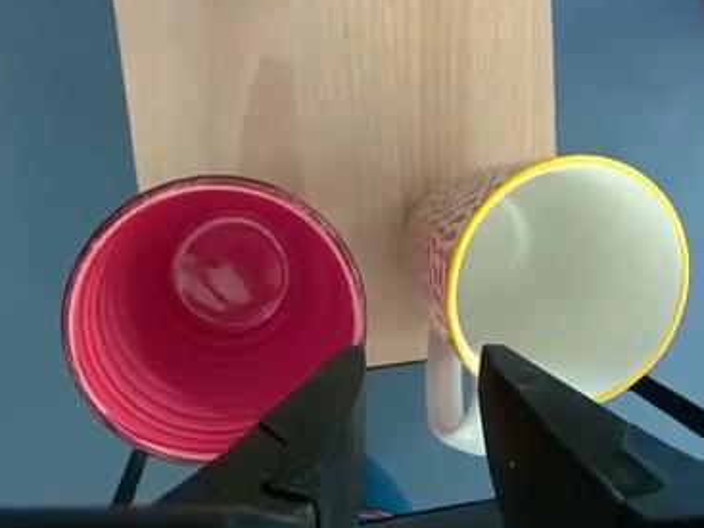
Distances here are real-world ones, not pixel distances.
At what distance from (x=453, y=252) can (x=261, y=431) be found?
129 mm

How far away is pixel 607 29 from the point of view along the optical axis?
0.340 meters

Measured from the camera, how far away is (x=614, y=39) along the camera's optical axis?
13.45 inches

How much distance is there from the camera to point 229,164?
27.7 cm

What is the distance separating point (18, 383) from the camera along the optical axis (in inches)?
12.52

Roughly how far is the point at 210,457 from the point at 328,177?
0.462ft

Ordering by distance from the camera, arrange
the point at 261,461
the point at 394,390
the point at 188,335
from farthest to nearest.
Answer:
the point at 394,390, the point at 188,335, the point at 261,461

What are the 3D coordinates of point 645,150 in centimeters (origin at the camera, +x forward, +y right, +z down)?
(35.3, 17.1, -6.6)

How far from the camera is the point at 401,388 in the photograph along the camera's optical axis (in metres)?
0.353

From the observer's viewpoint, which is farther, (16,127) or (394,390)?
(394,390)

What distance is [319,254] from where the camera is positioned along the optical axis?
20.1 cm

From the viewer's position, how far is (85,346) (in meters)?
0.180

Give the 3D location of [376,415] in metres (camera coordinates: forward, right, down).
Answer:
(0.352, 0.015, 0.087)

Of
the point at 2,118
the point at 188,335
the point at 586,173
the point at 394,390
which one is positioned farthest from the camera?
the point at 394,390

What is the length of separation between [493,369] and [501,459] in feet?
0.044

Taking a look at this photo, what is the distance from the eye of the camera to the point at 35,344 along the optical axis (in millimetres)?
316

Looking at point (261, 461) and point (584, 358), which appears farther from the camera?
point (584, 358)

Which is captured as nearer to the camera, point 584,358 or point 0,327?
point 584,358

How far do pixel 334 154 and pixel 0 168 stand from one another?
162 mm

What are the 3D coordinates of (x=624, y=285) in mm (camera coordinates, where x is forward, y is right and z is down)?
(218, 98, 8)

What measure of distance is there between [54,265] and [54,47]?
4.12 inches

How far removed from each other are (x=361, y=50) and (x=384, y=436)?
210 millimetres

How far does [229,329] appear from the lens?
27.3cm
